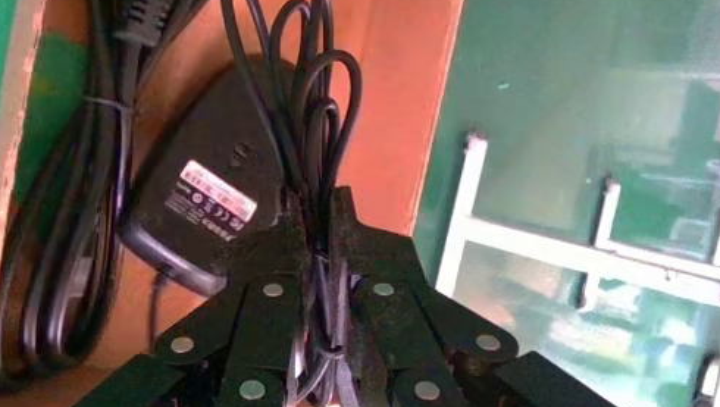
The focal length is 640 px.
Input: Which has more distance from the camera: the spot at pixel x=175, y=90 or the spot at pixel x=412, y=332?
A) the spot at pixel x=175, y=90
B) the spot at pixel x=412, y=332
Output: A
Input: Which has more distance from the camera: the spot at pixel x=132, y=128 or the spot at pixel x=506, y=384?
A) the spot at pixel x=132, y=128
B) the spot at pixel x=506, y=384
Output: A
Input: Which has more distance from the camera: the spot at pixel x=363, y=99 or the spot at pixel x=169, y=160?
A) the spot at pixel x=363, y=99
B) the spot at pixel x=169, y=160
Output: A
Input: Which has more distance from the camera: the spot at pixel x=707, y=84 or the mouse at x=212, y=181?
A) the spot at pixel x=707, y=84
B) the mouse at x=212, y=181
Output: A
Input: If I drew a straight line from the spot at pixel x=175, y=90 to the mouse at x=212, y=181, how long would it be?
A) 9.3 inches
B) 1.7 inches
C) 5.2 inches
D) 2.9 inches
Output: B
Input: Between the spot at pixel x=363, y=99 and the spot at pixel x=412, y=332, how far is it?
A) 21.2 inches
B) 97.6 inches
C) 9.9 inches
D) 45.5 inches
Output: C
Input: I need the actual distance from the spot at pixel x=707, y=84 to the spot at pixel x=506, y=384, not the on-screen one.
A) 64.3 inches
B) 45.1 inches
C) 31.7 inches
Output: C
